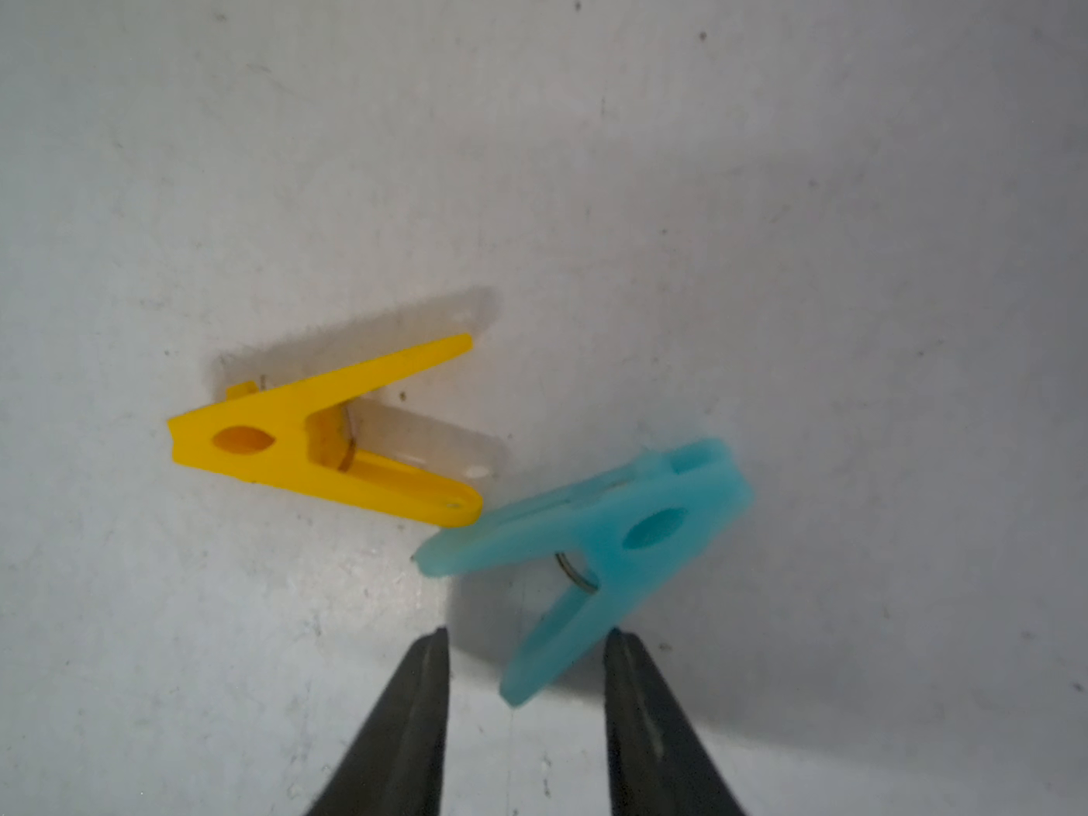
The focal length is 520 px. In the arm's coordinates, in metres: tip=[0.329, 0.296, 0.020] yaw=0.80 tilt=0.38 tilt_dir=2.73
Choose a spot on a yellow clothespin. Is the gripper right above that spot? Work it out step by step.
Yellow clothespin: pixel (325, 441)
Spot straight below the gripper: (536, 653)
Gap right in the picture ~ -0.036 m
Gap up in the picture ~ 0.037 m
Picture right, in the arm's axes = (cos(yaw), sin(yaw)) = (cos(0.80), sin(0.80)) = (0.697, 0.717)
Picture up, in the arm's axes = (-sin(yaw), cos(yaw)) = (-0.717, 0.697)
Move = gap right * picture right + gap up * picture up = -0.036 * (0.697, 0.717) + 0.037 * (-0.717, 0.697) = (-0.052, 0.000) m
Goal = tip + move = (0.329, 0.296) + (-0.052, 0.000) = (0.277, 0.296) m
Distance to move = sqrt((-0.052)**2 + 0.000**2) = 0.052 m
Lined up (within 0.02 m)? 0.052 >= 0.02, so no
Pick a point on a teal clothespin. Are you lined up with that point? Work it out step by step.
Teal clothespin: pixel (608, 545)
Spot straight below the gripper: (536, 653)
Gap right in the picture ~ 0.013 m
Gap up in the picture ~ 0.022 m
Picture right, in the arm's axes = (cos(yaw), sin(yaw)) = (cos(0.80), sin(0.80)) = (0.697, 0.717)
Picture up, in the arm's axes = (-sin(yaw), cos(yaw)) = (-0.717, 0.697)
Move = gap right * picture right + gap up * picture up = 0.013 * (0.697, 0.717) + 0.022 * (-0.717, 0.697) = (-0.007, 0.025) m
Goal = tip + move = (0.329, 0.296) + (-0.007, 0.025) = (0.322, 0.321) m
Distance to move = sqrt((-0.007)**2 + 0.025**2) = 0.026 m
Lined up (within 0.02 m)? 0.026 >= 0.02, so no
